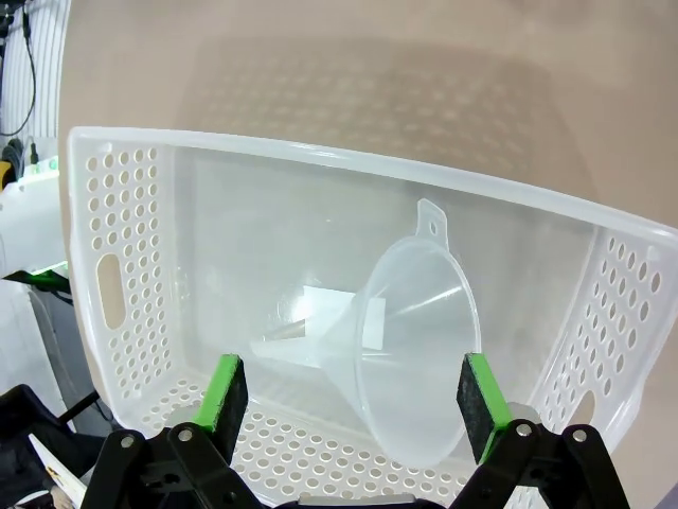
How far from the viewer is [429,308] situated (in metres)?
0.211

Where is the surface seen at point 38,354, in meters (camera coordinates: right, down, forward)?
(-2.233, 0.692, 2.149)

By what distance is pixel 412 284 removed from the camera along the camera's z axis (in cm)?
21.0

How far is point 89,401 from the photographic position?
5.999 ft

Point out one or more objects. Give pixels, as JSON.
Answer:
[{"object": "clear funnel", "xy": [408, 355]}]

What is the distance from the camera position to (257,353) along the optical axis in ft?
0.869

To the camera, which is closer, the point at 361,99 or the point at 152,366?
the point at 361,99

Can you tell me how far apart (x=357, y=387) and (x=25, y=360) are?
297.5 centimetres

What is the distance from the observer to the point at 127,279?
22.7 cm

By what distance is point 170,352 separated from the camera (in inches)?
11.14

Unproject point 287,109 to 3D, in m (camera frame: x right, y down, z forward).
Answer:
(-0.030, -0.083, 0.200)

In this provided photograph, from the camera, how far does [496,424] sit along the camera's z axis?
94mm

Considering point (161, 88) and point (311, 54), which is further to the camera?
point (161, 88)

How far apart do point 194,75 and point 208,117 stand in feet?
0.099

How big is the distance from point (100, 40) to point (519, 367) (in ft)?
1.250

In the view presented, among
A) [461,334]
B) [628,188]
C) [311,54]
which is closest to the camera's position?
[628,188]

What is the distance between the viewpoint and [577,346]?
6.74 inches

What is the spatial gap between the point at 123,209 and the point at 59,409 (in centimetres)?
323.6
